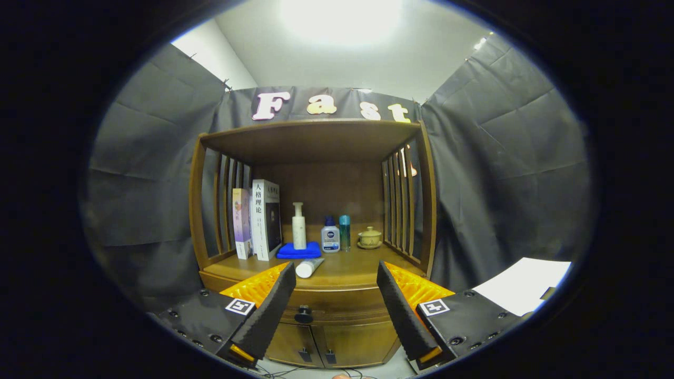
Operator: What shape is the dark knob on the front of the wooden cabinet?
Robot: Round
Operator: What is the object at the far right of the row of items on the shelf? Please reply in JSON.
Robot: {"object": "small yellowish lidded cup or pot"}
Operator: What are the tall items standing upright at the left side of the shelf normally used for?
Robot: They look like books, which are normally used for reading.
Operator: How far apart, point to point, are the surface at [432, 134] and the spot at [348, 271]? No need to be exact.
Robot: 144 centimetres
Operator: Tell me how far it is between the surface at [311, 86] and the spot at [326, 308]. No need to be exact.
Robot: 187 centimetres
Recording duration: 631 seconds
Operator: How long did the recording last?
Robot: The recording lasted 631 seconds.
